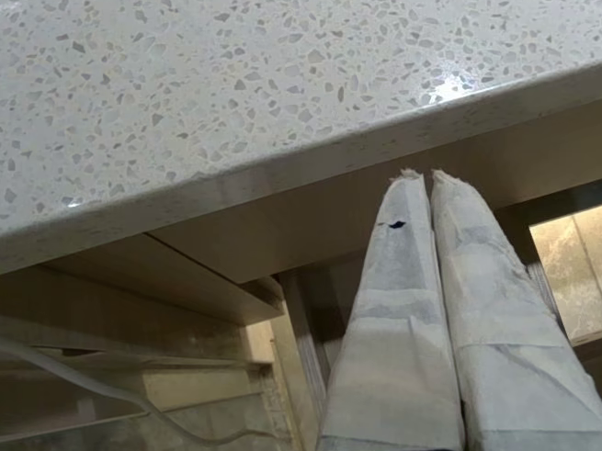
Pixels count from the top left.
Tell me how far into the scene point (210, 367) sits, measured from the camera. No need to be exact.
It's 67 cm away.
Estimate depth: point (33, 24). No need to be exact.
It's 23 cm away.
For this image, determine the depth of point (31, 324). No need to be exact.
31 cm.
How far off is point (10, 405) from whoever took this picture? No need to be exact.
34 cm, roughly.
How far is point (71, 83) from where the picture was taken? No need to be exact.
About 22 cm.
